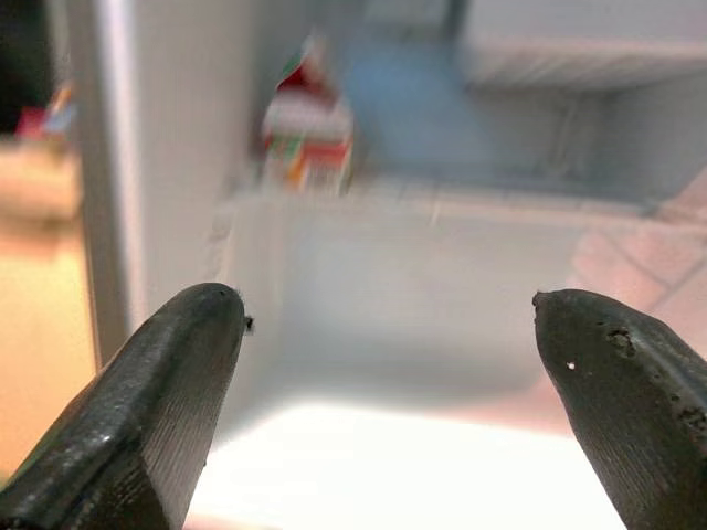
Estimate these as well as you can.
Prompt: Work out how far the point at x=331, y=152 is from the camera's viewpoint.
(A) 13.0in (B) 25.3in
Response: A

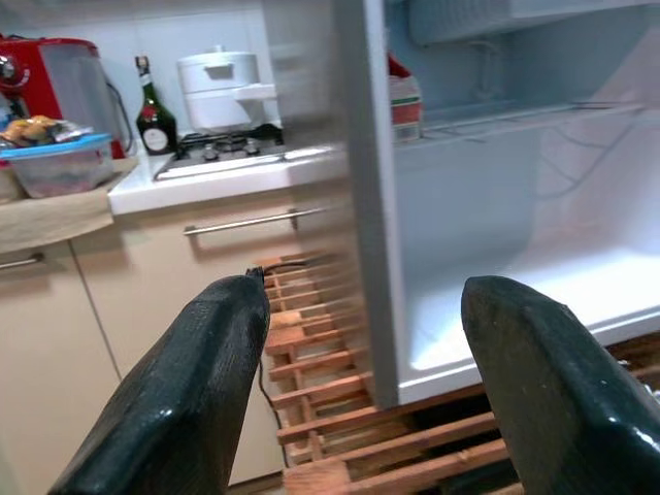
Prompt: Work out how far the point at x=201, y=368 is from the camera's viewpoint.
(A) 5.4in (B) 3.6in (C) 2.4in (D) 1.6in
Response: C

